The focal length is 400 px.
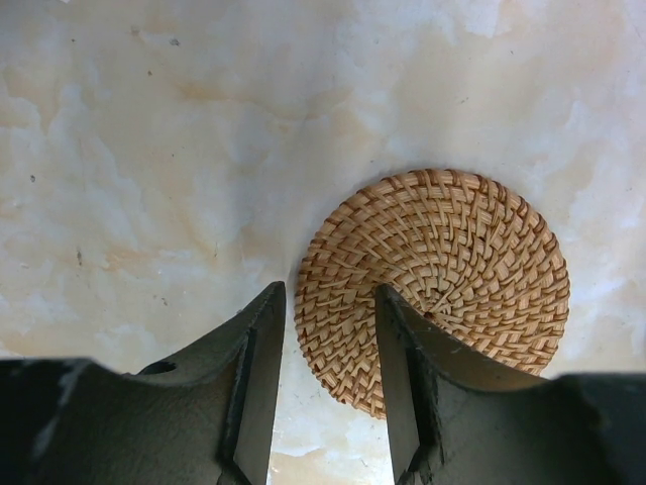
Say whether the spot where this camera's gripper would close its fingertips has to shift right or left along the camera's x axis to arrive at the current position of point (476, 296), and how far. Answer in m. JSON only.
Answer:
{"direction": "right", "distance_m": 0.056}

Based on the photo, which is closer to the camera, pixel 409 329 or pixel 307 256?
pixel 409 329

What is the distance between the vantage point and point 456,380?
0.062 metres

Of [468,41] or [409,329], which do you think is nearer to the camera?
[409,329]

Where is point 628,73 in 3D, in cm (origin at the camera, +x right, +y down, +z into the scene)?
(10.5, -5.9, 13.6)

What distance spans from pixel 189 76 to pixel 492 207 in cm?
12.0

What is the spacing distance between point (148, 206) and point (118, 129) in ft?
0.098

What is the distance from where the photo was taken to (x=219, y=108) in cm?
14.3

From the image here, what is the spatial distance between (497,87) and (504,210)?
0.044 meters

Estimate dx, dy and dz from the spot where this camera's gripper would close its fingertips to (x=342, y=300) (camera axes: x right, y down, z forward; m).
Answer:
(0.005, 0.003, 0.005)

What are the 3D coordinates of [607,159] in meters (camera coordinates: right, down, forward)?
(0.102, -0.031, 0.143)

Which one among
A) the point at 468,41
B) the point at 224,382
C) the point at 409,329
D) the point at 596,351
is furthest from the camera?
the point at 596,351

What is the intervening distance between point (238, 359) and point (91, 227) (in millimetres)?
110

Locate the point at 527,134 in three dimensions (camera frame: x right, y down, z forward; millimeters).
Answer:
(72, -39, 142)

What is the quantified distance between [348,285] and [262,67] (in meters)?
0.086

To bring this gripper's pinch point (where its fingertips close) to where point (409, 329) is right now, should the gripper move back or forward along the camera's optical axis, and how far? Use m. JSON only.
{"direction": "back", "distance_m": 0.052}

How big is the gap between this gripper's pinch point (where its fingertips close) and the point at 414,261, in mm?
34

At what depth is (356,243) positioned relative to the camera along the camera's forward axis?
149 mm

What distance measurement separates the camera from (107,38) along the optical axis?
13.8 cm

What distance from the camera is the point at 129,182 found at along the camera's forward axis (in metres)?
0.150

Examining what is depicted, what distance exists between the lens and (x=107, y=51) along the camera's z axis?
139 millimetres

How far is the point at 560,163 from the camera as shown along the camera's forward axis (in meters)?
0.144

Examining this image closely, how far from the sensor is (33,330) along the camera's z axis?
0.166 meters

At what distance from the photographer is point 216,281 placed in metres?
0.159

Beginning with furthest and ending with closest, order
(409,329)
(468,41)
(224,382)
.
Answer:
(468,41) → (409,329) → (224,382)

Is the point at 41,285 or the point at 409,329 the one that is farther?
the point at 41,285

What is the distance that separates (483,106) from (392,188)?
43 mm
